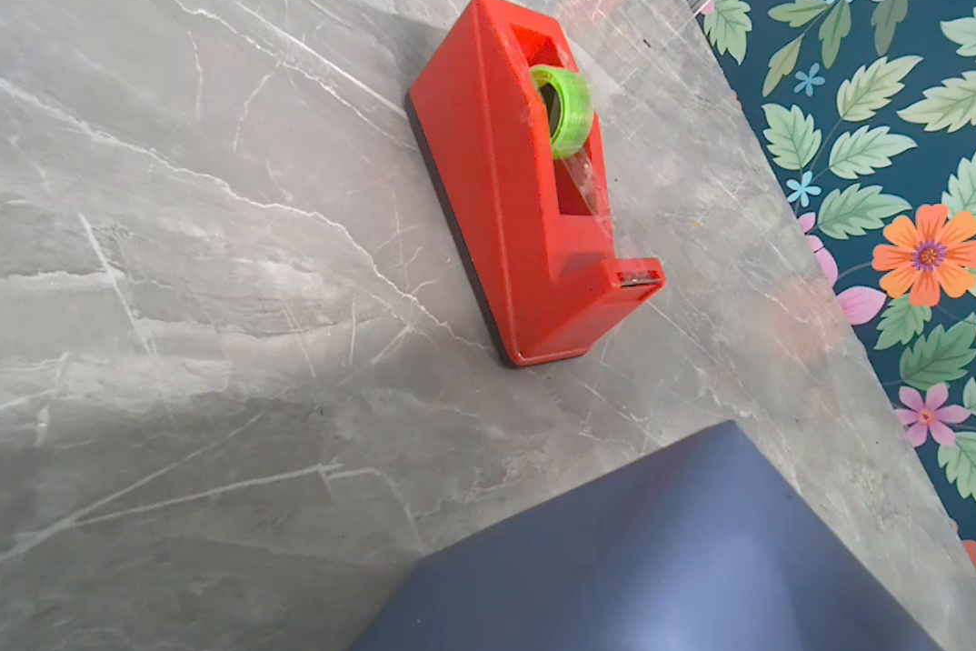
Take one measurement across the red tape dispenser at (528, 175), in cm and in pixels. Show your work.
Real span ≈ 8.2 cm
Edges: (444, 210), (602, 146)
Span in the image = √((602 - 444)² + (210 - 146)²) = 170 px
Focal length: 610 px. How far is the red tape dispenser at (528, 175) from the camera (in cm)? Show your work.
Depth = focal length · real span / span in the image = 610 · 8.2 / 170 = 29.4 cm
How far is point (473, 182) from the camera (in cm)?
29.7
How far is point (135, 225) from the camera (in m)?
0.218
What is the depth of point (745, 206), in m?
0.550
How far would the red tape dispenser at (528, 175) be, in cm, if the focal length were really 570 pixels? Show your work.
Depth = focal length · real span / span in the image = 570 · 8.2 / 170 = 27.5 cm
